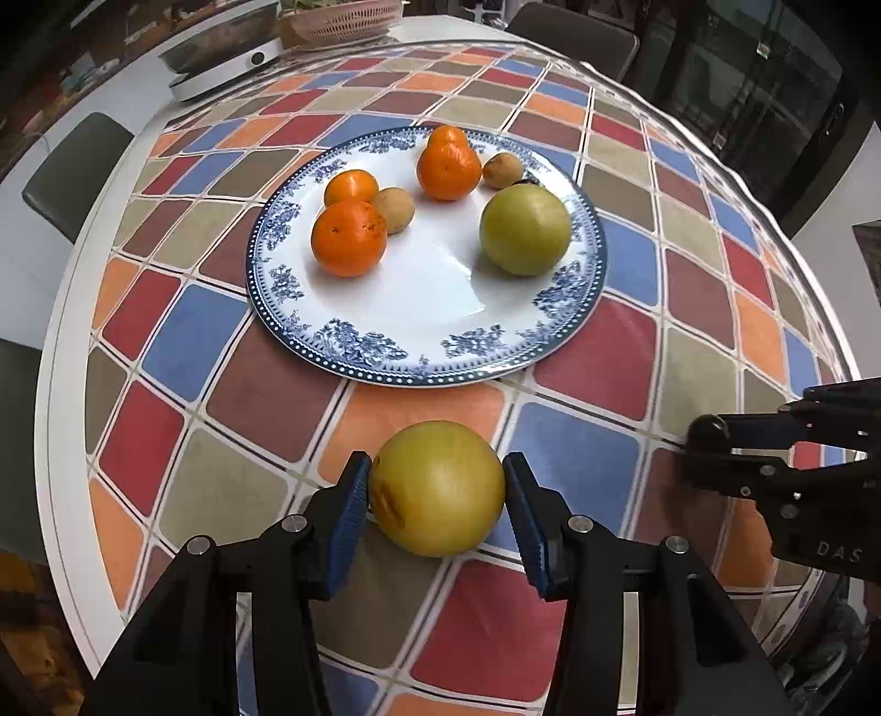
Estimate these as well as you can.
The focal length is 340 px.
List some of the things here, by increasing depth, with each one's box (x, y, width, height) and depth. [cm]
- orange tangerine: [311, 198, 76, 80]; 15.0 cm
- blue and white plate: [246, 127, 361, 260]; 16.5 cm
- small brown fruit: [370, 187, 45, 47]; 16.9 cm
- orange tangerine: [324, 169, 55, 38]; 17.3 cm
- orange tangerine: [417, 142, 65, 59]; 17.3 cm
- small brown fruit: [482, 152, 42, 37]; 18.8 cm
- orange tangerine: [427, 125, 41, 21]; 19.0 cm

